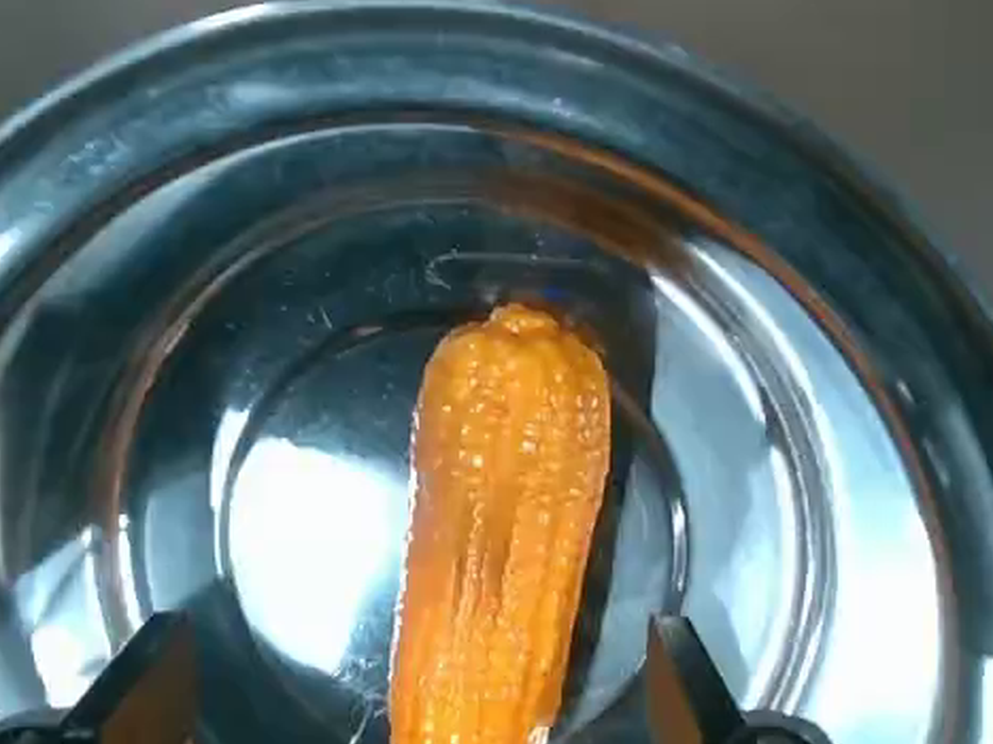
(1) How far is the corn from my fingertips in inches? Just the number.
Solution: 1.4
